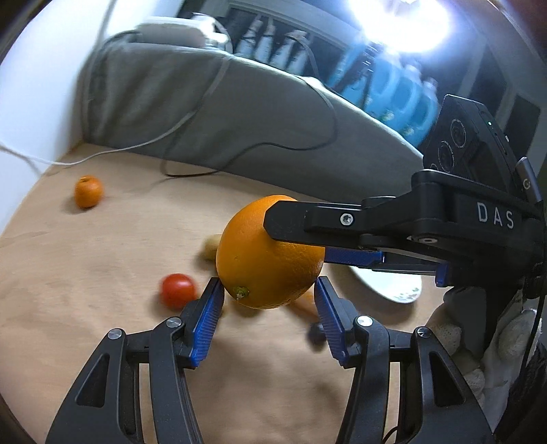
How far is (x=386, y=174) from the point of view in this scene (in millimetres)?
372

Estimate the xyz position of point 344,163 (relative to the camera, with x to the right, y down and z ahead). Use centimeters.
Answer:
(13.4, -11.4, 35.3)

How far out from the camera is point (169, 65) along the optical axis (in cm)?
20.9

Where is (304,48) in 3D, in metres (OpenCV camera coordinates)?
(0.127, -0.653, 0.556)

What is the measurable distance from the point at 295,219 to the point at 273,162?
0.28 meters

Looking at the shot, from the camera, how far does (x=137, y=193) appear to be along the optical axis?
23.2 cm

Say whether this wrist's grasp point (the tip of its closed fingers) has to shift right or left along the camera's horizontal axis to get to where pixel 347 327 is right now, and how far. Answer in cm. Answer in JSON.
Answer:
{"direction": "right", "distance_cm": 3.0}

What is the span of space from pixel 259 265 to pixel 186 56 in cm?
30.3

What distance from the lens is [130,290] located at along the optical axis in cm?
14.9

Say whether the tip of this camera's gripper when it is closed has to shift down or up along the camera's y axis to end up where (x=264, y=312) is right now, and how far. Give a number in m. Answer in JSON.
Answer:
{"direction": "down", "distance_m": 0.047}

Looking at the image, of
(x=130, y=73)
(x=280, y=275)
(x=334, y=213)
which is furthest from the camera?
(x=130, y=73)

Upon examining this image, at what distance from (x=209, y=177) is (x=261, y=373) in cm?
27.9

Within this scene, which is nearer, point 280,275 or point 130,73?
point 280,275

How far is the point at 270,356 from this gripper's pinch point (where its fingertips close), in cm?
8.1

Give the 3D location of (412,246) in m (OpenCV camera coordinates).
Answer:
(0.049, 0.007, 0.060)

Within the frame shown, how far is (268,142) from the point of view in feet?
1.04

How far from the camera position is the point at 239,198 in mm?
305

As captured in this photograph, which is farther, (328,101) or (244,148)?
(244,148)

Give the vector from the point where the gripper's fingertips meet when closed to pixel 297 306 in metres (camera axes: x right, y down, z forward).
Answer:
(0.030, 0.048, 0.077)

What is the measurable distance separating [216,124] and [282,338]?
0.30 meters

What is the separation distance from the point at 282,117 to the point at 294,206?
0.856ft

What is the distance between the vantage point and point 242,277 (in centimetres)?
9.7

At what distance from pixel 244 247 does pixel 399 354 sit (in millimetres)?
82

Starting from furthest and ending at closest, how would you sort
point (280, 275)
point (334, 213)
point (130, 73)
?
point (130, 73) > point (280, 275) > point (334, 213)

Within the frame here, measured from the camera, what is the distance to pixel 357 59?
0.34 m

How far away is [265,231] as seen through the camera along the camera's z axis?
0.315 feet

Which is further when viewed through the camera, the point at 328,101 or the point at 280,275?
the point at 328,101
